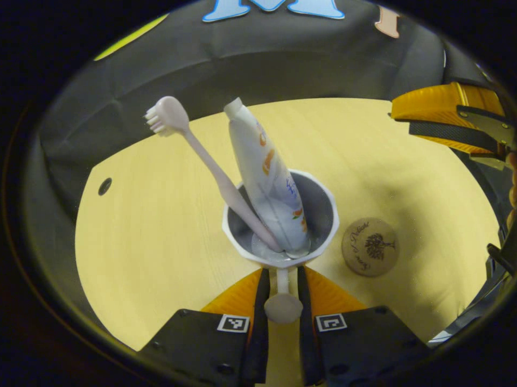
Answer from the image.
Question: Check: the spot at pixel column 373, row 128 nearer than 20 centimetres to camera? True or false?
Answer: false

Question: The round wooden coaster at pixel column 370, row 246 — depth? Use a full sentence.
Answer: The distance from the camera to the round wooden coaster at pixel column 370, row 246 comes out to 20.4 centimetres.

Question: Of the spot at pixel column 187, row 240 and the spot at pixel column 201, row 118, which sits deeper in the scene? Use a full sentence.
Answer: From the camera's viewpoint, the farther of the spot at pixel column 187, row 240 and the spot at pixel column 201, row 118 is the spot at pixel column 201, row 118.

